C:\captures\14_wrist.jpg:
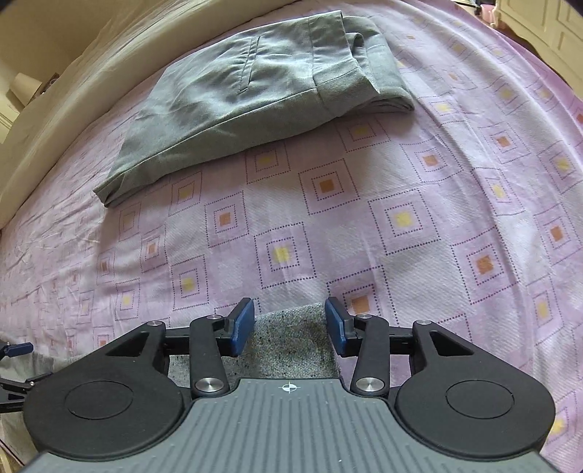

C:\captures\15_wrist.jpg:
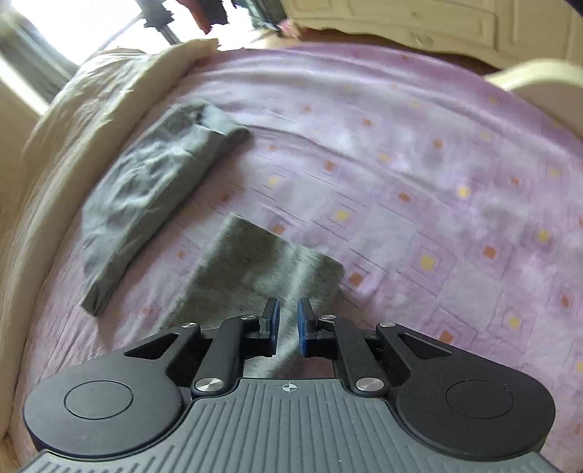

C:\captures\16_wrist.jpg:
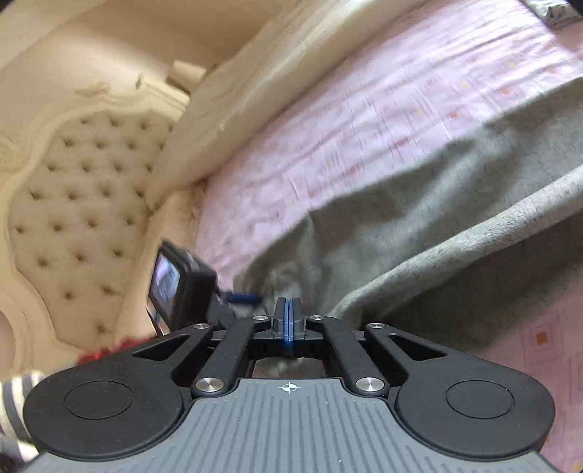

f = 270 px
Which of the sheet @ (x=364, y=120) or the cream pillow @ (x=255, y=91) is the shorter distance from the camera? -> the sheet
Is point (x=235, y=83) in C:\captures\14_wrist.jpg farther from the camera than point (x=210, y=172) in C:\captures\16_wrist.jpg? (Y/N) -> N
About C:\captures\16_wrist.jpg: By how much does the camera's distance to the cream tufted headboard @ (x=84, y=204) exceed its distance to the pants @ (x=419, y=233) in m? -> 0.683 meters
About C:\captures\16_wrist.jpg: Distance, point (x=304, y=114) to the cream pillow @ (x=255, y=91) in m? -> 0.217 meters
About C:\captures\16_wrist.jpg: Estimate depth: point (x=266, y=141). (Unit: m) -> 0.661 meters
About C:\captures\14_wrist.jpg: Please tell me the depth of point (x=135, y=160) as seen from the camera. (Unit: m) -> 0.250 meters
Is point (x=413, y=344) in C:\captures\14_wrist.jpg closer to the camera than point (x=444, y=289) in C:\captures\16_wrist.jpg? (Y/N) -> Y
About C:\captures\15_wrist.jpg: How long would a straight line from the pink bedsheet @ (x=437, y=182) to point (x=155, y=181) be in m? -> 0.338 meters
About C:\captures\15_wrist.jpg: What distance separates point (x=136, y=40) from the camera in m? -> 1.606 meters
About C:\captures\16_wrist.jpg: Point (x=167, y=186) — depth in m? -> 0.936 meters
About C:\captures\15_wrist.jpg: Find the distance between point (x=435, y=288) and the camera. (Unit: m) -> 0.185 meters
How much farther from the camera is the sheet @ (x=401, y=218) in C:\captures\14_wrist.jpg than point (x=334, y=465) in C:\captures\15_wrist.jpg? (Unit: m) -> 0.129 meters
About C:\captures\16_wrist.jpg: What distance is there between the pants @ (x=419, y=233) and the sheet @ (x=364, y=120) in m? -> 0.242 meters
